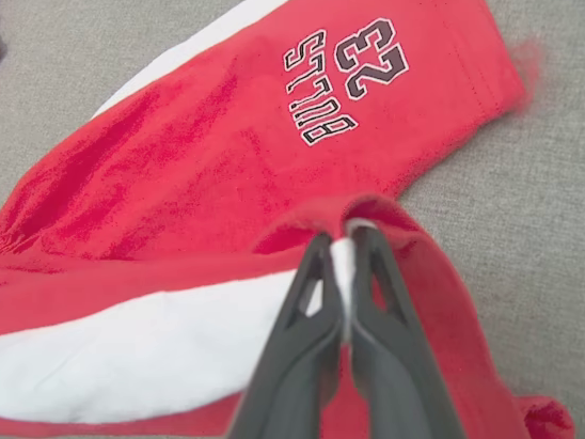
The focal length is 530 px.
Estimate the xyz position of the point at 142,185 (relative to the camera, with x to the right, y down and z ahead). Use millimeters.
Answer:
(-78, -18, 280)

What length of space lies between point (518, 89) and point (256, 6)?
15.6 centimetres

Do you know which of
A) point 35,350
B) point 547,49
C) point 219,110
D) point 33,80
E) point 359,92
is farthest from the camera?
point 33,80

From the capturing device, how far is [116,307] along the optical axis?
0.146m

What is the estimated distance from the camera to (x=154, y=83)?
0.291 m

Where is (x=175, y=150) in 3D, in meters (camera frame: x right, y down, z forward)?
(-0.060, -0.036, 0.276)

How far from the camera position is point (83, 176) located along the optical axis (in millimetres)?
300

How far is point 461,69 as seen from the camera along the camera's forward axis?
203 millimetres

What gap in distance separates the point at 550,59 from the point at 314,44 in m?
0.109

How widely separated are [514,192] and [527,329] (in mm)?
47

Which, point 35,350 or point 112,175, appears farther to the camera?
point 112,175

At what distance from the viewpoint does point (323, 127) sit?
23.2 centimetres

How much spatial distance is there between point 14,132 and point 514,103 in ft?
1.115

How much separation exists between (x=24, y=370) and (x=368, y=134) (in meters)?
0.146

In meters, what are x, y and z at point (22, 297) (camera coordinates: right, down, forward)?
(-0.081, 0.023, 0.168)

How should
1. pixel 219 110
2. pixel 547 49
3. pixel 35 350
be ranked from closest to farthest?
pixel 35 350, pixel 547 49, pixel 219 110

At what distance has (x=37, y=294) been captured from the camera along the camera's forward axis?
165 mm

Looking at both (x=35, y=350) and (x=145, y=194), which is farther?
(x=145, y=194)

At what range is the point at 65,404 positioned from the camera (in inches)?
5.71

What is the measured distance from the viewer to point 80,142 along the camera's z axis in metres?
0.296

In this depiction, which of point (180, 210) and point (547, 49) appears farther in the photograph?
point (180, 210)

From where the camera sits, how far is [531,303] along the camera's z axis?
17.1 cm

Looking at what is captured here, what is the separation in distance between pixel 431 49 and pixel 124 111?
171mm
